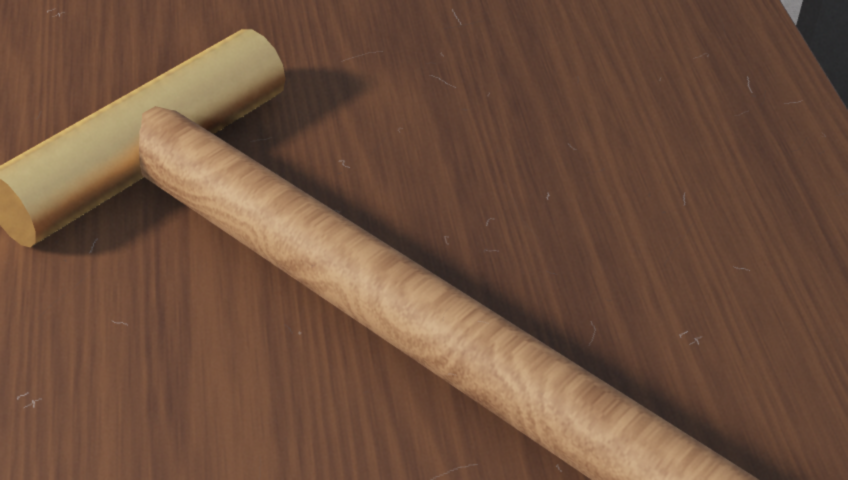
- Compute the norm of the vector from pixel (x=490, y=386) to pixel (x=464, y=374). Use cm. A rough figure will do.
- Estimated: 1 cm.
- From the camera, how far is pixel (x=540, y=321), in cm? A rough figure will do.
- About 42 cm from the camera.
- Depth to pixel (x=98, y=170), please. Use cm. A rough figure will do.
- Pixel (x=98, y=170) sits about 44 cm away.
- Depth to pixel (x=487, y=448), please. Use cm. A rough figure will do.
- I'd estimate 39 cm.
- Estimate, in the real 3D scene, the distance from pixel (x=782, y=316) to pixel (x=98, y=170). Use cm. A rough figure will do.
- That's roughly 22 cm.
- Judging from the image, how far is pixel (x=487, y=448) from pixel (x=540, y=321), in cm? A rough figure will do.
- Straight line: 5 cm.
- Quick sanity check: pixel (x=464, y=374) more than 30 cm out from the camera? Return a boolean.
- true
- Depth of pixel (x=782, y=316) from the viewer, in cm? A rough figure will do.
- Roughly 43 cm from the viewpoint.
